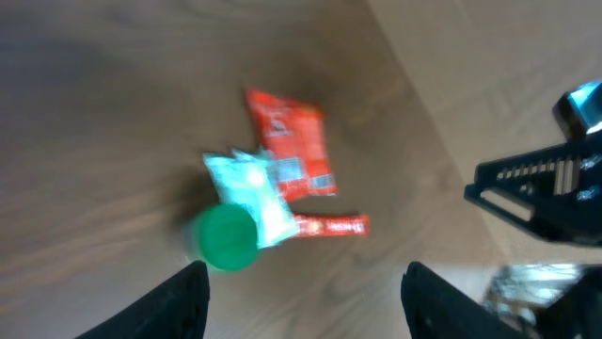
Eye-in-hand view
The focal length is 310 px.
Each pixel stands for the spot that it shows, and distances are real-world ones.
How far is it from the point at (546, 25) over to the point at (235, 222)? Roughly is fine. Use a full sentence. The real-world distance between the point at (546, 25) and the point at (235, 222) is approximately 601 mm.
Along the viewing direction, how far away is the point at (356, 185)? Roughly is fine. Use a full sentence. In this image, the depth of the point at (356, 185) is roughly 522 mm.
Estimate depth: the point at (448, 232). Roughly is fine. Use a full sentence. The distance between the camera and the point at (448, 232) comes out to 630 mm.
